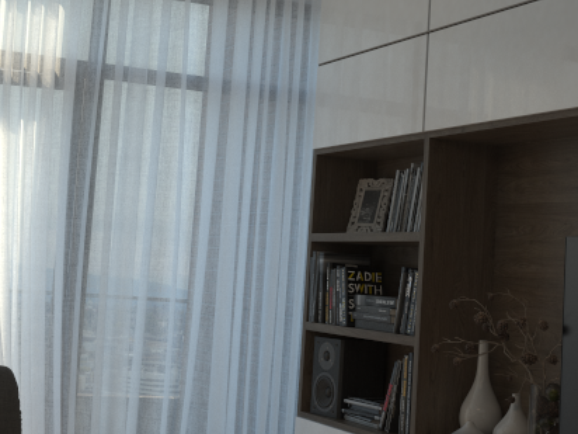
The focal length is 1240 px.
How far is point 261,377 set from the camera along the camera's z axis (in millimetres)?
5936

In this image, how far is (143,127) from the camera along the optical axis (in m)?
5.73

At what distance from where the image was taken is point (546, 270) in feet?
14.9

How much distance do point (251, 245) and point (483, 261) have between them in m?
1.44

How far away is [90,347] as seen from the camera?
5.64m

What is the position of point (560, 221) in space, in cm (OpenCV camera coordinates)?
(97, 1, 450)

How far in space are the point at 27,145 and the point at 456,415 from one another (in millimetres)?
2162

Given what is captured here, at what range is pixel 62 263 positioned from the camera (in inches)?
216

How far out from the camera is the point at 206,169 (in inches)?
229

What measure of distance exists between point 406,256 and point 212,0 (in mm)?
1535

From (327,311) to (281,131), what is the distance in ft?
3.19

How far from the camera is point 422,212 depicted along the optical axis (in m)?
4.76

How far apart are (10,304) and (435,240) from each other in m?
1.87

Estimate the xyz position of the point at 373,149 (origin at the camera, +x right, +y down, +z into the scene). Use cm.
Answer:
(36, -29, 530)

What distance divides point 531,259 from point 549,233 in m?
0.14

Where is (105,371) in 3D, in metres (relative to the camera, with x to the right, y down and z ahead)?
(-0.83, 0.69, 5.68)

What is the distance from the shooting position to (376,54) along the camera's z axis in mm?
5166

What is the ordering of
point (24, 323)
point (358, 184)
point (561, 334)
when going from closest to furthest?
point (561, 334), point (24, 323), point (358, 184)

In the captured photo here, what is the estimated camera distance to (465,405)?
184 inches

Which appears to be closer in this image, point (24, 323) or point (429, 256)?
point (429, 256)

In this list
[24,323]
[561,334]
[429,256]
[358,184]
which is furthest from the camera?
[358,184]

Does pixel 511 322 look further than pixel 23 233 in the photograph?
No
